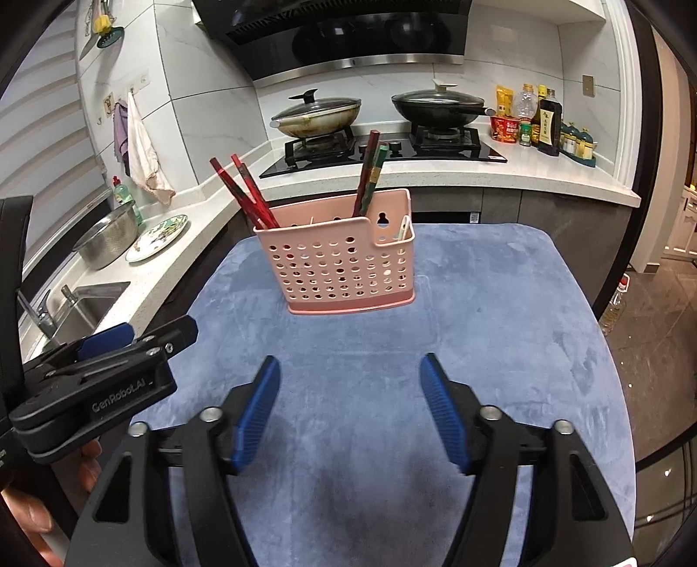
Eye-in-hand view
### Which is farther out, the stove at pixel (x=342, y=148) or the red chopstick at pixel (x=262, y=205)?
The stove.

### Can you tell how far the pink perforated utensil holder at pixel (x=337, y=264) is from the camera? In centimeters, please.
32.3 cm.

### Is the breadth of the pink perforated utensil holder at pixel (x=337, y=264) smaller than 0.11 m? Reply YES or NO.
NO.

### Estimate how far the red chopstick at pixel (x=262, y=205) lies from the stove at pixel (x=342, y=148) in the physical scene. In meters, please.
0.638 m.

